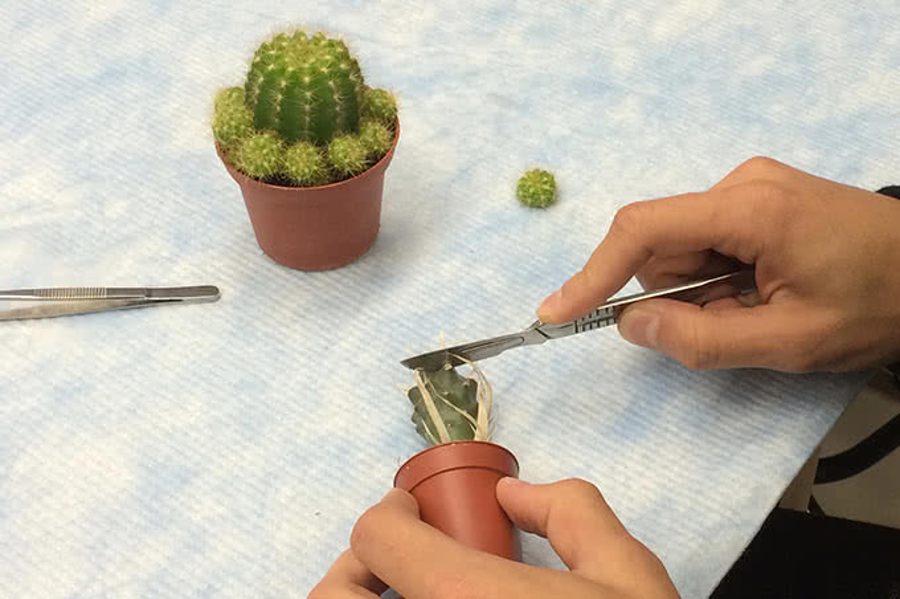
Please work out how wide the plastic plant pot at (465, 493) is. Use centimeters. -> 5.2
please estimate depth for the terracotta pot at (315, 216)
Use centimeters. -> 59.5
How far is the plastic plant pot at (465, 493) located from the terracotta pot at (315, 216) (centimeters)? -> 14.6
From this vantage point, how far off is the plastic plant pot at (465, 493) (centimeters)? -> 51.3
